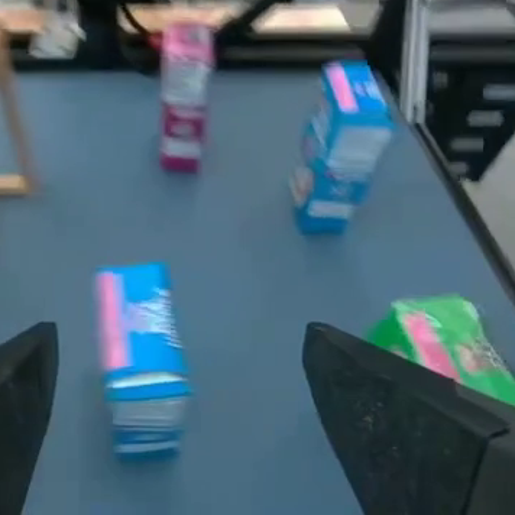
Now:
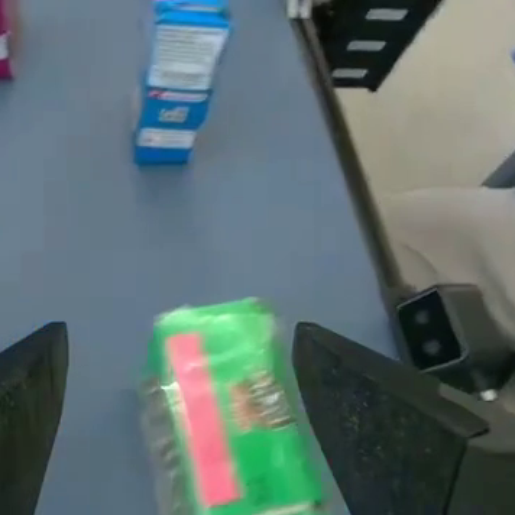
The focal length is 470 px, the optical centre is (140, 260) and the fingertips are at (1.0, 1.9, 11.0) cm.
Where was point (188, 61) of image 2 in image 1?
[360, 151]
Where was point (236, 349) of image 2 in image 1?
[454, 323]
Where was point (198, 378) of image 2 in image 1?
[433, 343]
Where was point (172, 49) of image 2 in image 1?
[350, 142]
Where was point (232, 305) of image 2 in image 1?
[435, 298]
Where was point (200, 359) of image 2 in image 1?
[429, 330]
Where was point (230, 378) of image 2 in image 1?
[457, 341]
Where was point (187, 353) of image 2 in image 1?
[419, 325]
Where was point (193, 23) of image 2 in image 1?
[366, 124]
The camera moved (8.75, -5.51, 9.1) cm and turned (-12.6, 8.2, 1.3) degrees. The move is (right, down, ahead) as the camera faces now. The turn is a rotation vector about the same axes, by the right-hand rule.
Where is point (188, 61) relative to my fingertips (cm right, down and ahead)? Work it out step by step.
Same point in image 1: (360, 151)
Lens distortion: small
Without the rotation = (360, 151) rotated by (12.6, -8.2, -1.3) degrees = (292, 39)
Disparity in x = 292 - 188 = 104 px
Pixels from centre = 292 - 140 = 152 px
Depth = (focal length * move right - pixels from centre * move ahead) / disparity = (470 * 8.75 - 152 * 9.1) / 104 = (4112.5 - 1383.2) / 104 = 2729.3 / 104 = 26.2 cm
Right of the camera = (x - centre x) * depth / focal length = (188 - 140) * 26.2 / 470 = 2.7 cm
Down from the camera = (y - centre y) * depth / focal length = (61 - 260) * 26.2 / 470 = -11.1 cm
Offset = (right, down, depth) - fingertips = (2.7, -11.1, 26.2) - (1.0, 1.9, 11.0) = (1.7, -13.0, 15.2) cm
Would closing now pinch that exact spot? no
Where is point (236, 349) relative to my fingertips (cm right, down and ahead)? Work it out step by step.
Same point in image 1: (454, 323)
Lens distortion: small
Without the rotation = (454, 323) rotated by (12.6, -8.2, -1.3) degrees = (364, 212)
Disparity in y = 212 - 349 = -137 px
Pixels from centre = 212 - 260 = -48 px
Depth = (focal length * move down - pixels from centre * move ahead) / disparity = (470 * (-5.51) - (-48) * 9.1) / (-137) = (-2589.7 - (-436.8)) / (-137) = -2152.9 / (-137) = 15.7 cm
Right of the camera = (x - centre x) * depth / focal length = (236 - 140) * 15.7 / 470 = 3.2 cm
Down from the camera = (y - centre y) * depth / focal length = (349 - 260) * 15.7 / 470 = 3.0 cm
Offset = (right, down, depth) - fingertips = (3.2, 3.0, 15.7) - (1.0, 1.9, 11.0) = (2.2, 1.1, 4.7) cm
Would closing now pinch that exact spot? no
